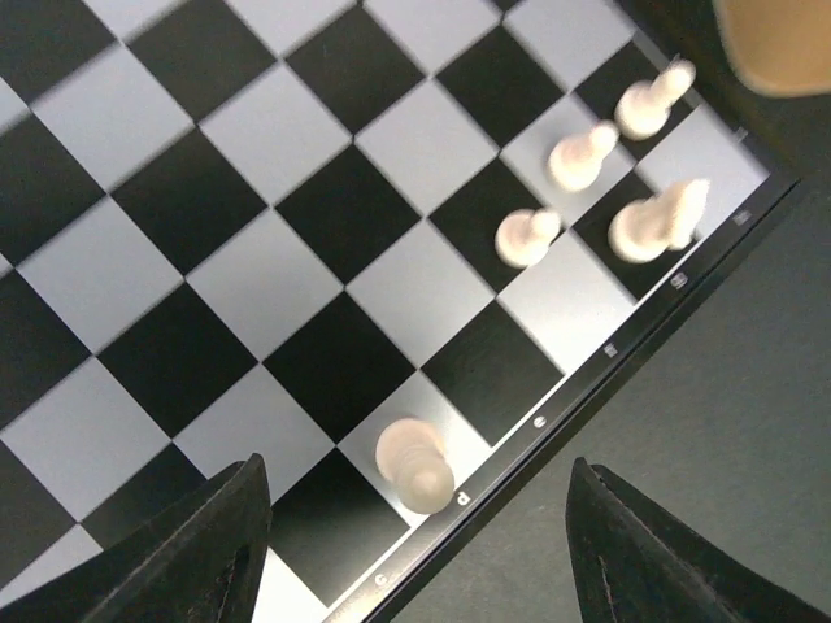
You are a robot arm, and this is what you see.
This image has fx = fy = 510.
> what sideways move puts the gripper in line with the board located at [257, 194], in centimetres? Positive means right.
-4.8
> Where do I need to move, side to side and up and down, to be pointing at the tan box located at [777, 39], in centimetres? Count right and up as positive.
11.8, 8.2
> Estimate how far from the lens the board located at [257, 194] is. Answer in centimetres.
14.6
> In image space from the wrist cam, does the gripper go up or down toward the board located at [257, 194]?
up
